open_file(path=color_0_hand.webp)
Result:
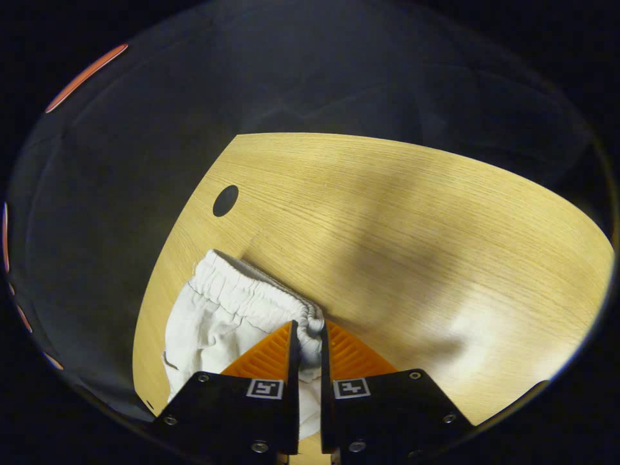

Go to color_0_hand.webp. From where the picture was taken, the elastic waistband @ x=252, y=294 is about 15.4 cm away.
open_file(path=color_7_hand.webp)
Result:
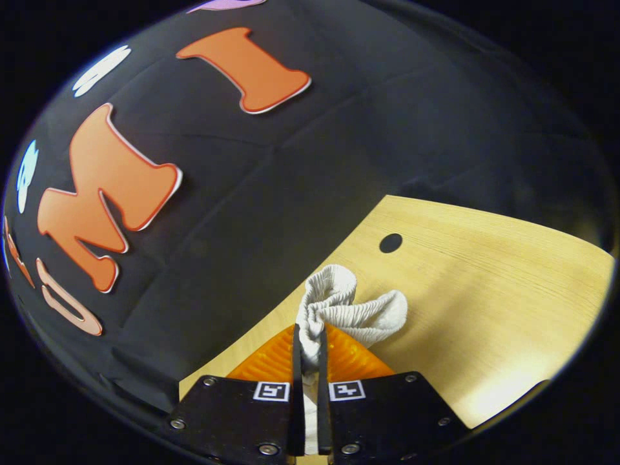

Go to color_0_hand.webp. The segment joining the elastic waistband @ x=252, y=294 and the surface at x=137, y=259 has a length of 31.1 cm.
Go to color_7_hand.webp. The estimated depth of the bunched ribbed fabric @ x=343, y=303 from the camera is 15.7 cm.
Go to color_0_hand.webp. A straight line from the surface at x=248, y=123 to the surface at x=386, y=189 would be 33.3 cm long.
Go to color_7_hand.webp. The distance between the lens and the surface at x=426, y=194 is 52.3 cm.
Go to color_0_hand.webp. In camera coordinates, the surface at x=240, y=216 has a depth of 23.8 cm.
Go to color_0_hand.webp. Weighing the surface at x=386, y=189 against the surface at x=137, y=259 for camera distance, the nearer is the surface at x=386, y=189.
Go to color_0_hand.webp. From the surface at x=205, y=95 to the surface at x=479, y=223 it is 43.2 cm.
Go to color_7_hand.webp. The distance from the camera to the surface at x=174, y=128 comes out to 27.0 cm.
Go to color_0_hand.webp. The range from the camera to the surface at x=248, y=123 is 34.9 cm.
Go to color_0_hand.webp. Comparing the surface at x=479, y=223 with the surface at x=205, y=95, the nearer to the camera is the surface at x=479, y=223.
